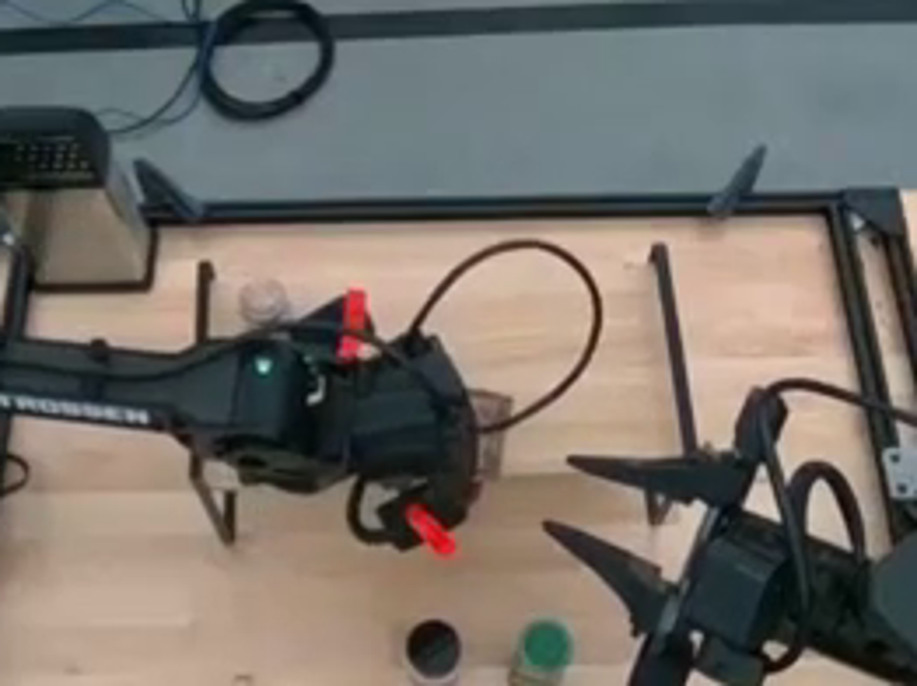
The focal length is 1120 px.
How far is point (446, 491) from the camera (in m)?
0.803
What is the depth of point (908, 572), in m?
0.486
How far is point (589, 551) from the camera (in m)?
0.605
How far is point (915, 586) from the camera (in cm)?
48.4
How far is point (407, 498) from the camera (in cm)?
80.9
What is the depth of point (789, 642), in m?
0.562
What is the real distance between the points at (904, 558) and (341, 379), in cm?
34.2
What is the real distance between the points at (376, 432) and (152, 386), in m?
0.136
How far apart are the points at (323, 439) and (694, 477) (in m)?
0.229
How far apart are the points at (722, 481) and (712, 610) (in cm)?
7.8
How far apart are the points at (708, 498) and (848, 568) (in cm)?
7.7
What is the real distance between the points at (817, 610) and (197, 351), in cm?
37.3
